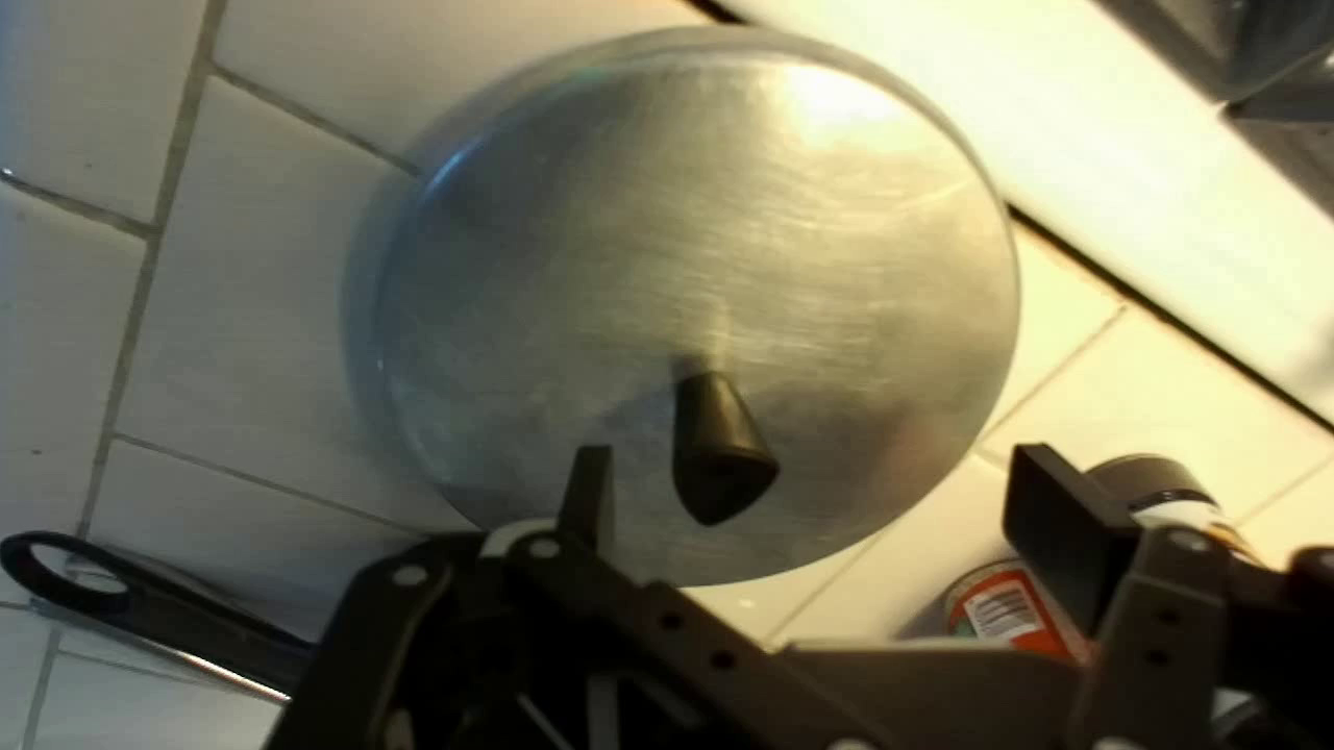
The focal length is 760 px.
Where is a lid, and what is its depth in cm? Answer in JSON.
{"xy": [667, 260], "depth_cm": 16.1}
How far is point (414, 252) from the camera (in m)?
0.159
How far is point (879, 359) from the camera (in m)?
0.181
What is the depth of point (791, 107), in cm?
14.6
